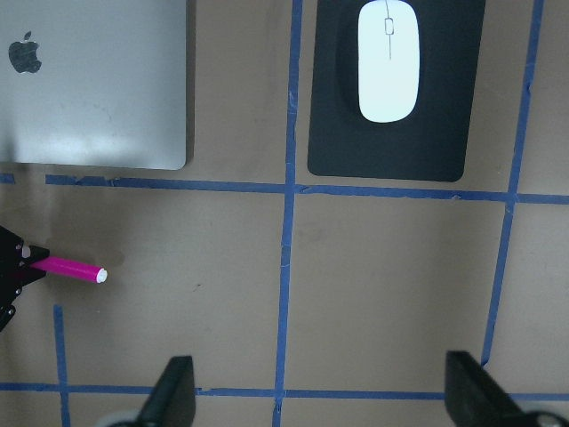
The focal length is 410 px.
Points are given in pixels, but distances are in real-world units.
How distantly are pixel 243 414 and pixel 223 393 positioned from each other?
3.5 centimetres

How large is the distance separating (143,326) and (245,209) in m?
0.174

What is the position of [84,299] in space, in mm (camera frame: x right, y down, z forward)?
(-219, 93, 450)

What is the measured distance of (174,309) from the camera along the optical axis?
456mm

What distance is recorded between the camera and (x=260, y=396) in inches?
18.96

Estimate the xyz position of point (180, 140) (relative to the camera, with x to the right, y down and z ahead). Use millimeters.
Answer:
(-105, -72, 411)

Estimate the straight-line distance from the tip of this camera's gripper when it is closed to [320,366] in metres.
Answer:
0.339

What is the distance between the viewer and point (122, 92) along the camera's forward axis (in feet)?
1.314

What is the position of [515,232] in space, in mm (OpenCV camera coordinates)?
(250, 21, 451)

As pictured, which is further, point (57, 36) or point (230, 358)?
point (230, 358)

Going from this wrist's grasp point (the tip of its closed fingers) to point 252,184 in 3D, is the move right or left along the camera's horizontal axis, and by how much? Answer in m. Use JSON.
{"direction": "left", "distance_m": 0.047}

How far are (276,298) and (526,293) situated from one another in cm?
28.3

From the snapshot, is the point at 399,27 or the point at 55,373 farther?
the point at 55,373

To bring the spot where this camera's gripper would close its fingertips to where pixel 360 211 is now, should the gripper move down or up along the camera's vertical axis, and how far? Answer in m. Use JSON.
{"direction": "up", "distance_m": 0.060}

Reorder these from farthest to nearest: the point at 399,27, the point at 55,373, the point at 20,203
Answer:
the point at 55,373 > the point at 20,203 > the point at 399,27

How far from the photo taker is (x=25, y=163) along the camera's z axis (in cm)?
41.8

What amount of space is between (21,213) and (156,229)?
139mm

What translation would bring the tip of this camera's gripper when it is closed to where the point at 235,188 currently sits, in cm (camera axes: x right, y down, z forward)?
(-6.5, -8.4, 27.1)

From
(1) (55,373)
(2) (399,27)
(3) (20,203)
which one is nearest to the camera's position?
(2) (399,27)

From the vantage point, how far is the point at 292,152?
42.5 cm

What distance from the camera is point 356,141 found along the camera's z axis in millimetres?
425

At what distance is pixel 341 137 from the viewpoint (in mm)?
424

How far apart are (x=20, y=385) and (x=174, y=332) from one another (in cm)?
19.0

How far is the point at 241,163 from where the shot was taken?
1.397 ft

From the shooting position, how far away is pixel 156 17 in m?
0.389

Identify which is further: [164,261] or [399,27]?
[164,261]

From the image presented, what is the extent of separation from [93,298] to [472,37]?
1.567 feet
